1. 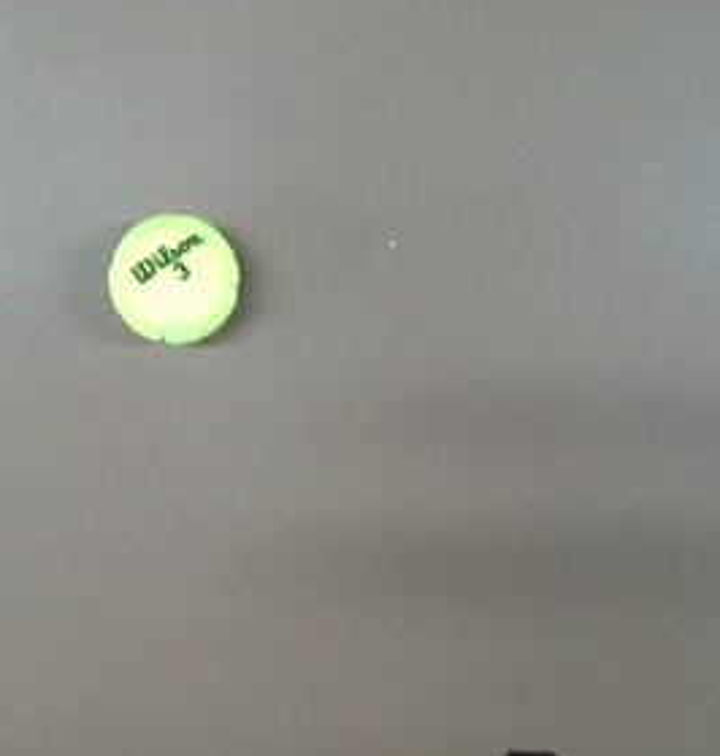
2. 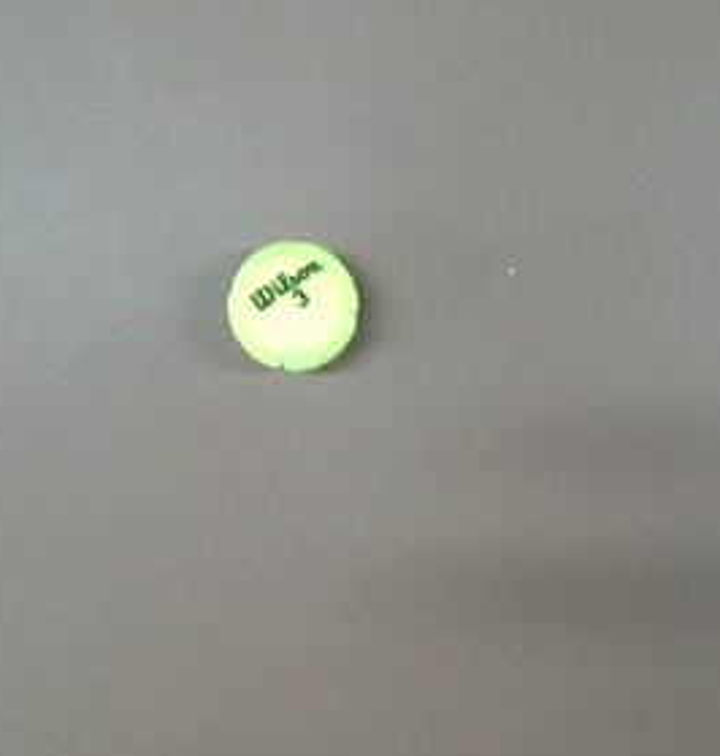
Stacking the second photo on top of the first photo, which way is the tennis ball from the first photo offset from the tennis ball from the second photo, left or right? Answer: left
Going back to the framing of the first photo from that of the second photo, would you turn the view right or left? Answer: right
